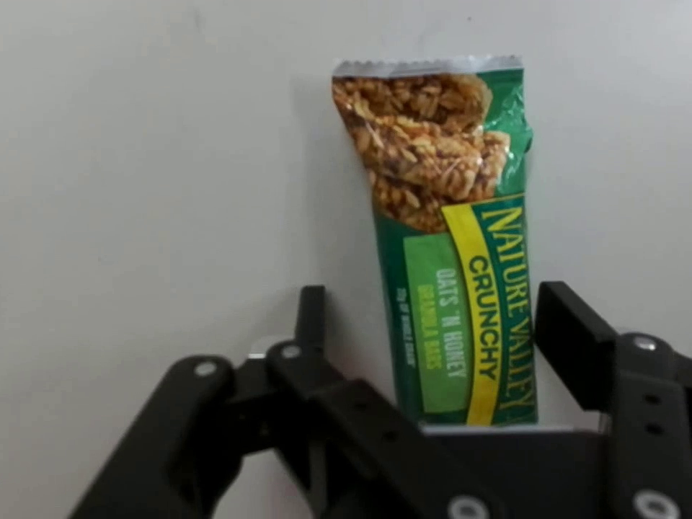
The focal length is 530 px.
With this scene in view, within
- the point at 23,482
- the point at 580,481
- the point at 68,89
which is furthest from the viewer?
the point at 23,482

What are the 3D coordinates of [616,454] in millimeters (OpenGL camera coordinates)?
(40, -29, -80)

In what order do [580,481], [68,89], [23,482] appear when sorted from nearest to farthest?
[580,481]
[68,89]
[23,482]

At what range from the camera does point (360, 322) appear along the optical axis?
0.166 meters

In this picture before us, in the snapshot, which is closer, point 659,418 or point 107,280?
point 659,418

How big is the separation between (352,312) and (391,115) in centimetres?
6.1

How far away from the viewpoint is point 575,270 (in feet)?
0.557

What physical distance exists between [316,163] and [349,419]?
87 mm

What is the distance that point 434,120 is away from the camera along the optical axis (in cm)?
14.6

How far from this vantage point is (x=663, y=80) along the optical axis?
0.159 meters

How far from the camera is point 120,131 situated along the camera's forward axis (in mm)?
149

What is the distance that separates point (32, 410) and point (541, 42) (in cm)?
19.0

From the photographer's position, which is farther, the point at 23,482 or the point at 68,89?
the point at 23,482

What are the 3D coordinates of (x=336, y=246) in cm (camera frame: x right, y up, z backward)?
(-0.3, 0.4, -16.1)

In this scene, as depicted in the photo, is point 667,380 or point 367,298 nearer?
point 667,380

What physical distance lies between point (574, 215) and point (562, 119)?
30 millimetres

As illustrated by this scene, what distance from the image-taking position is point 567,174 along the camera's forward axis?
6.41 inches

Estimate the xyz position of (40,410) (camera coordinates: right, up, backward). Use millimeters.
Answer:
(-96, -47, -163)

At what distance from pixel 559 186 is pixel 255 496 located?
0.469 feet

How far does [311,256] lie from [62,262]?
7.4cm

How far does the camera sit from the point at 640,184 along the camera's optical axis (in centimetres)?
16.5

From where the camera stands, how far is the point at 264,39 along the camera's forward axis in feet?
0.483

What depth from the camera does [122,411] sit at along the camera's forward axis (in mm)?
165
